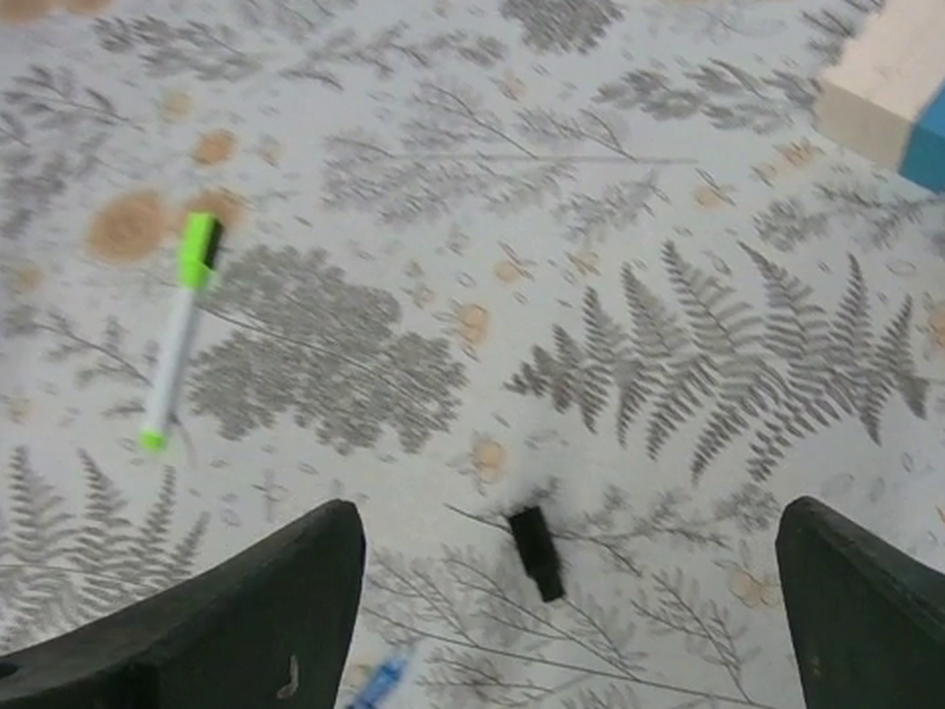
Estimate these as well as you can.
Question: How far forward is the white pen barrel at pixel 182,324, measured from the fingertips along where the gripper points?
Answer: 7.1 inches

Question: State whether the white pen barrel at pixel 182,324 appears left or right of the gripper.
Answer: Left

